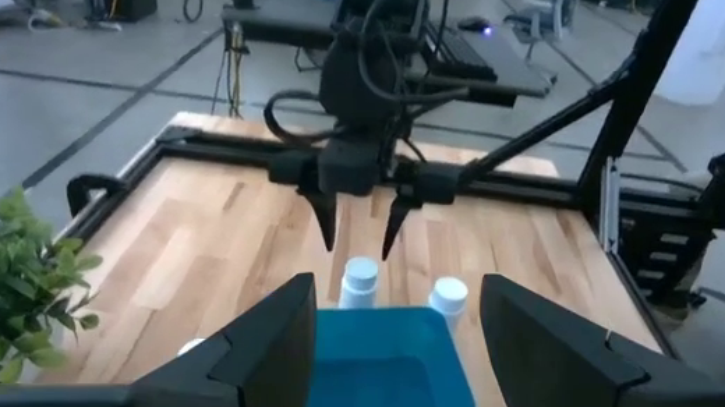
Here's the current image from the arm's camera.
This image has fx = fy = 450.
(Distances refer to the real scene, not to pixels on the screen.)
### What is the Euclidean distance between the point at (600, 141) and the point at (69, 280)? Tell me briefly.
They're about 73.6 cm apart.

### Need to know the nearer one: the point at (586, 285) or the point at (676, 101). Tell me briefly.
The point at (586, 285) is nearer the lens.

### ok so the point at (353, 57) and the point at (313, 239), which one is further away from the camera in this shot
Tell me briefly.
The point at (313, 239) sits farther back.

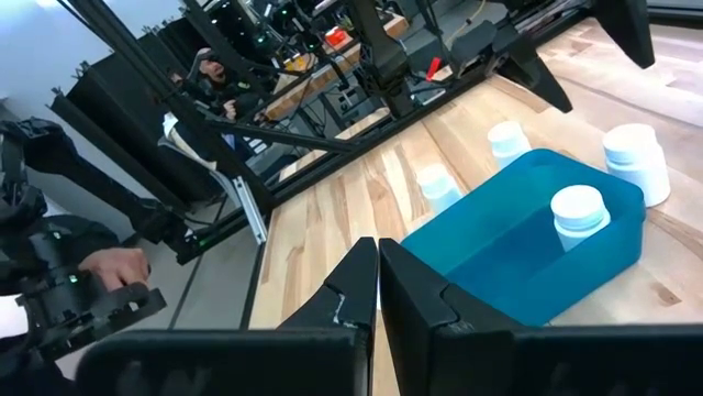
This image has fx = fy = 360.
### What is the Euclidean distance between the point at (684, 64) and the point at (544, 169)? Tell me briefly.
They're about 25.4 cm apart.

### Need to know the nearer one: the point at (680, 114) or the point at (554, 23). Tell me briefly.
The point at (680, 114) is nearer the lens.

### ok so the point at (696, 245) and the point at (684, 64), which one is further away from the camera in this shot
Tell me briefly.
The point at (684, 64) sits farther back.

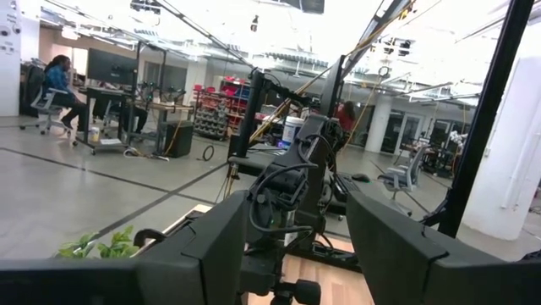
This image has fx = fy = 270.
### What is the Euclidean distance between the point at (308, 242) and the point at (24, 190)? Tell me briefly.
They're about 308.9 cm apart.

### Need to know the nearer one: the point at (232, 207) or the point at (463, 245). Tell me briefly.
The point at (463, 245) is nearer the lens.

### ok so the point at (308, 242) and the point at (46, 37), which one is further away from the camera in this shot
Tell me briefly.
The point at (46, 37) sits farther back.

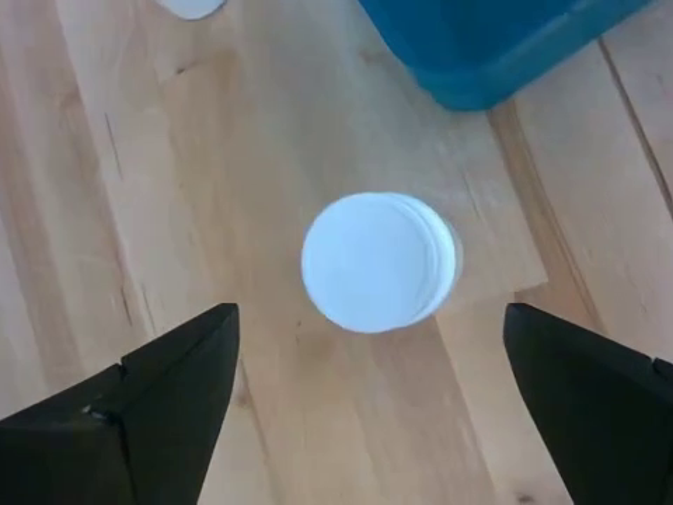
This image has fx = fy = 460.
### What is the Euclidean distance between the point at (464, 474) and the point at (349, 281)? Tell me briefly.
They're about 10.9 cm apart.

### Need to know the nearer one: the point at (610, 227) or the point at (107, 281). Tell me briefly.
The point at (610, 227) is nearer the lens.

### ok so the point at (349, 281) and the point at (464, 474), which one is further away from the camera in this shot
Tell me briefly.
The point at (464, 474) sits farther back.

